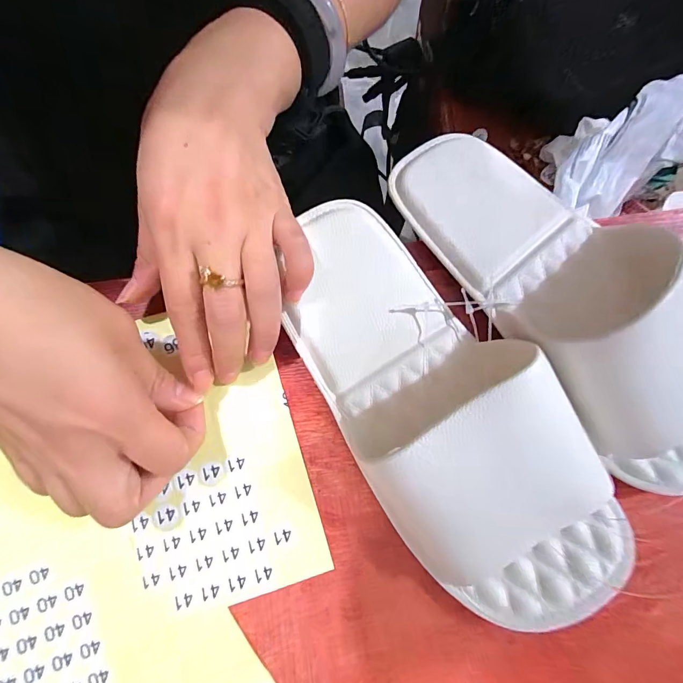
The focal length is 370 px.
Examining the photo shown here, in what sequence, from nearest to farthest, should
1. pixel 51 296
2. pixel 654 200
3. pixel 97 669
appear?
pixel 51 296
pixel 97 669
pixel 654 200

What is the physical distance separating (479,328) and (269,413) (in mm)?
122

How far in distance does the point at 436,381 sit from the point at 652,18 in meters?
0.397

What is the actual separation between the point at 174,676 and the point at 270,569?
0.222ft

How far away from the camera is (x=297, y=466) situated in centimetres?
19.8

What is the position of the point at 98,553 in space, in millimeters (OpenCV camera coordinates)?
(-125, 109, 189)

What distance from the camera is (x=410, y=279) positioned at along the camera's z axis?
206 millimetres

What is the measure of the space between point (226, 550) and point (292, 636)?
0.176 feet

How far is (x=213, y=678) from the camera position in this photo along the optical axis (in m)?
0.183

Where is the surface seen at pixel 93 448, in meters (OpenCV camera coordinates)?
(-0.097, 0.042, 0.144)

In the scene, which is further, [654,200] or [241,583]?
[654,200]

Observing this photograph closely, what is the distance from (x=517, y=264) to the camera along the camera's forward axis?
0.203 metres

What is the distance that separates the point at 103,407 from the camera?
0.140 meters

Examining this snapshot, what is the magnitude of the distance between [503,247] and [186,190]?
0.165 metres

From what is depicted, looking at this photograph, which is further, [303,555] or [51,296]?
[303,555]

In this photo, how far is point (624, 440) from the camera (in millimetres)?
176

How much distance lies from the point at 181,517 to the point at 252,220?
0.156m

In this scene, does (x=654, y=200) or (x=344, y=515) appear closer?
(x=344, y=515)

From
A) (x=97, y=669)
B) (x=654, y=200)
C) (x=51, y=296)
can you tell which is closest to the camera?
(x=51, y=296)

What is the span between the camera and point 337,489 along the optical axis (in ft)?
0.648

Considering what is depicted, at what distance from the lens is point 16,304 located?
0.415ft

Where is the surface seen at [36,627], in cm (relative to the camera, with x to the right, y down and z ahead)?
(-15.1, 14.2, 18.3)

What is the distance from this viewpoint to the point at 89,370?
0.137 m
